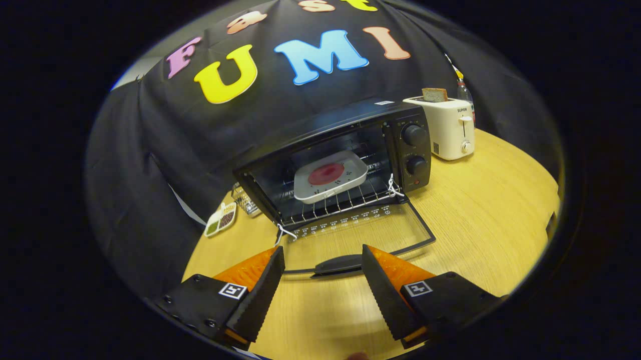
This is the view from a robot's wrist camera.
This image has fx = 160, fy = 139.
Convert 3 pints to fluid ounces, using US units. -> 48 fluid ounces
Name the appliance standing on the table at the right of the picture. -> A white pop-up toaster
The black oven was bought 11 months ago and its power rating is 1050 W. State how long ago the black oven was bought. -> 11 months ago
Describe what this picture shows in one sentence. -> A two-jawed gripper faces an open black toaster oven with a white dish inside, on a wooden table with a pop-up toaster to the right and colourful letters on a black cloth behind.
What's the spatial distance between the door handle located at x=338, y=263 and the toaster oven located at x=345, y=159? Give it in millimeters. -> 250
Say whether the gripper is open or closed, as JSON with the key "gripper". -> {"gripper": "open"}
